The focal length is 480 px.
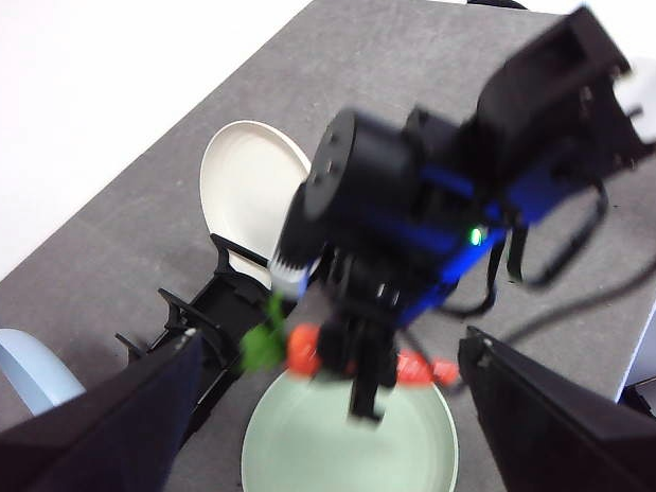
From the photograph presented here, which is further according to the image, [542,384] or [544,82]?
[544,82]

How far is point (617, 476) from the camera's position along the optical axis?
0.07 metres

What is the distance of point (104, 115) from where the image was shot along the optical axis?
0.79m

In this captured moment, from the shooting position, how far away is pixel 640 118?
0.21 metres

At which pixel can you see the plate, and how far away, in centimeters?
(351, 446), 45.3 centimeters

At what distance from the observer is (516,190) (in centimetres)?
25.3

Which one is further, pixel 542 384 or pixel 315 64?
pixel 315 64

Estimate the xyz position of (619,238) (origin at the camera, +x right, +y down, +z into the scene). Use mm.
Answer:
(316, -9, 523)

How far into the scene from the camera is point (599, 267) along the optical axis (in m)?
0.51

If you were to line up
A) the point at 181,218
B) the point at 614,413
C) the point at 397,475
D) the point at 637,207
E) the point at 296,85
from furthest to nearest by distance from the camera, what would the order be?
the point at 296,85
the point at 181,218
the point at 637,207
the point at 397,475
the point at 614,413

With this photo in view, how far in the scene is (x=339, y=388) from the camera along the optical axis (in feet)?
1.61

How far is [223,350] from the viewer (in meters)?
0.54

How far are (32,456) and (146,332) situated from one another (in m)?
0.58

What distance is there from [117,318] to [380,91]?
1.710ft

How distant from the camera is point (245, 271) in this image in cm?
58.8

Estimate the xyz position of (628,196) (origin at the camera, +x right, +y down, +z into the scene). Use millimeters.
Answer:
(345, -57, 551)

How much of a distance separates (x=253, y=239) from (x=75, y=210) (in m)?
0.40

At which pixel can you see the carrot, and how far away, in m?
(303, 350), 0.322 m

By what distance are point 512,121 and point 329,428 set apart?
0.35 m
